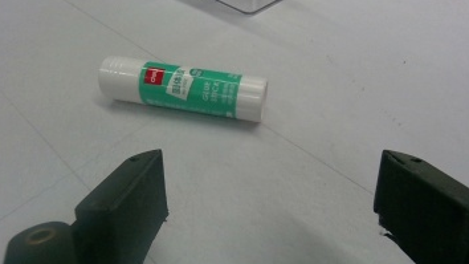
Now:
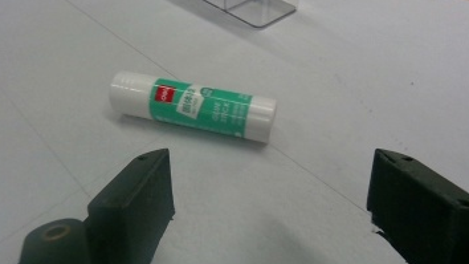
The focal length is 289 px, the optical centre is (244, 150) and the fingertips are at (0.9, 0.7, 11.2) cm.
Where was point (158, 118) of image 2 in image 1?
[149, 102]
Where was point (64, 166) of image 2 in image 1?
[55, 151]
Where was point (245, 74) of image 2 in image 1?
[236, 58]
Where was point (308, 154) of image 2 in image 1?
[300, 132]
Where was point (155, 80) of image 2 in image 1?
[144, 63]
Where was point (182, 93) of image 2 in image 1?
[171, 74]
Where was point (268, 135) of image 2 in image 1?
[260, 115]
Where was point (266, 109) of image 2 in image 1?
[257, 87]
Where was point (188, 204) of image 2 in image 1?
[181, 184]
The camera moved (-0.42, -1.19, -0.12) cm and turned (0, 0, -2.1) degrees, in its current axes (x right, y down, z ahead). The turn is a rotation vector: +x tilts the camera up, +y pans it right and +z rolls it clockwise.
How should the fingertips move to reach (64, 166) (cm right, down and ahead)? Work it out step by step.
Match in image 1: (55, 151)
Lens distortion: small
Without the rotation = (55, 151) rotated by (0, 0, 2.1) degrees = (55, 144)
Parallax in y = 144 - 166 = -22 px
Pixels from centre = 144 - 150 = -6 px
Depth = (focal length × move down - pixels from centre × move ahead) / parallax = (289 × (-1.19) - (-6) × (-0.12)) / (-22) = (-343.91 - 0.72) / (-22) = -344.63 / (-22) = 15.7 cm
Right of the camera = (x - centre x) × depth / focal length = (64 - 244) × 15.7 / 289 = -9.8 cm
Down from the camera = (y - centre y) × depth / focal length = (166 - 150) × 15.7 / 289 = 0.9 cm
Offset = (right, down, depth) - fingertips = (-9.8, 0.9, 15.7) - (0.9, 0.7, 11.2) = (-10.7, 0.2, 4.5) cm
If I closed now, would that point be between the fingertips? no
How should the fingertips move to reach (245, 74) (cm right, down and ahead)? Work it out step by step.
Match in image 1: (236, 58)
Lens distortion: small, but the point shifts too little to triangulate reliably
Depth ≈ 21.6 cm
Right of the camera = (x - centre x) × depth / focal length = (245 - 244) × 21.6 / 289 = 0.1 cm
Down from the camera = (y - centre y) × depth / focal length = (74 - 150) × 21.6 / 289 = -5.7 cm
Offset = (right, down, depth) - fingertips = (0.1, -5.7, 21.6) - (0.9, 0.7, 11.2) = (-0.8, -6.4, 10.4) cm
If I closed now, would that point be between the fingertips? no
